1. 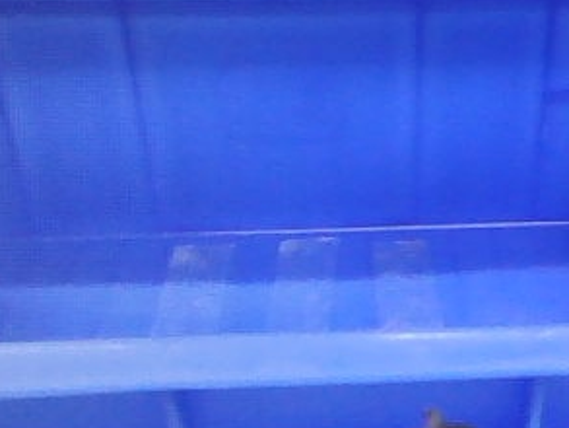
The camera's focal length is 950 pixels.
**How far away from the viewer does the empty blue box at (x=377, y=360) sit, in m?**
0.171

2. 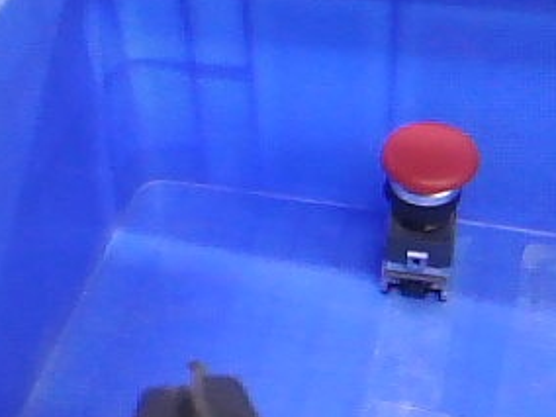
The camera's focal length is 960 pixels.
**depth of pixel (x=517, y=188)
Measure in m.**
0.421

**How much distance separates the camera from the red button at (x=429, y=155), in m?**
0.374

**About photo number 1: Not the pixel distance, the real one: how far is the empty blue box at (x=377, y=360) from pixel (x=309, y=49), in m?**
0.285

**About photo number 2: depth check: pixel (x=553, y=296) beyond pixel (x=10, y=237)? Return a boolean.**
true

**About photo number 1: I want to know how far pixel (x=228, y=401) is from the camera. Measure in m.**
0.181

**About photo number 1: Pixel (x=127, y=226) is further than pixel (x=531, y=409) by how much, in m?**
0.315

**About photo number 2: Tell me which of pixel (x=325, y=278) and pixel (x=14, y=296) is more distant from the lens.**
pixel (x=325, y=278)

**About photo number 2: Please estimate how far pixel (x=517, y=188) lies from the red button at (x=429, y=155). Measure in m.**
0.065

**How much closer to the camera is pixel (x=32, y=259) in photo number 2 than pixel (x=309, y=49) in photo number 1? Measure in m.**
0.063

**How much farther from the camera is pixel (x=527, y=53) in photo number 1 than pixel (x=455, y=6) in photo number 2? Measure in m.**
0.064

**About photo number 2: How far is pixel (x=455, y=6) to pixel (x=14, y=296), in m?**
0.201

